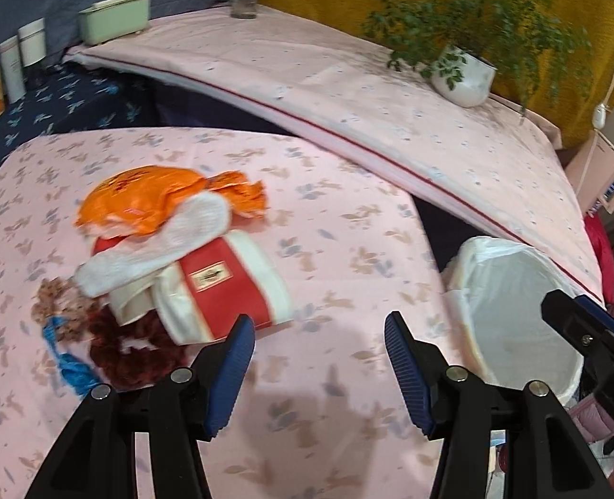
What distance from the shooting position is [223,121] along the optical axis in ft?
1.479

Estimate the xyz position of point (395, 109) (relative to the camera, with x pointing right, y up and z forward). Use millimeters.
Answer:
(156, 249, 459)

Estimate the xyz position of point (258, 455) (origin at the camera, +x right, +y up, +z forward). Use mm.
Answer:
(-36, -148, 169)

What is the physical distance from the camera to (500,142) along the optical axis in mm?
519

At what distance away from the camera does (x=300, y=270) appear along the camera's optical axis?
0.269m

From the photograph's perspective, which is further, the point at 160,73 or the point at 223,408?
the point at 160,73

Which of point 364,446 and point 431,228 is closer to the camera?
point 364,446

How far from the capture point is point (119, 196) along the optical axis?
0.630ft

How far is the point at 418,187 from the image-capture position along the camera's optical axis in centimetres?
36.3

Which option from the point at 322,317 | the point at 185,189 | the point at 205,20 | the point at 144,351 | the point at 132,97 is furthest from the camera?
the point at 205,20

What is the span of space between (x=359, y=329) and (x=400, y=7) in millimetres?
651

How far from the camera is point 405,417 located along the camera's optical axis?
20.2 centimetres

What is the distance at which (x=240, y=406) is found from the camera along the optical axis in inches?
7.45

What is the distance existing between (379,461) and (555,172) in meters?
0.768

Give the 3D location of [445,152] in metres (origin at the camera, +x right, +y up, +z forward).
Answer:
(0.214, 0.151, 0.402)

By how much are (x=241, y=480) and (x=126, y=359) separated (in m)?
0.118

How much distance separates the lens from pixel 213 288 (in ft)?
0.654

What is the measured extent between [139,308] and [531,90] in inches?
34.03

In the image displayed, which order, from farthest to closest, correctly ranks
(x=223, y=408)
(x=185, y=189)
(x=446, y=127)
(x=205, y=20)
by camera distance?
(x=205, y=20) > (x=446, y=127) > (x=185, y=189) > (x=223, y=408)

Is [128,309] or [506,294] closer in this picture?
[128,309]

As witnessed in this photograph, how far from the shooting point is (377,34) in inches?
21.53

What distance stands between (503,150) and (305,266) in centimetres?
52.6

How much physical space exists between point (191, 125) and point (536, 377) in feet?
2.878
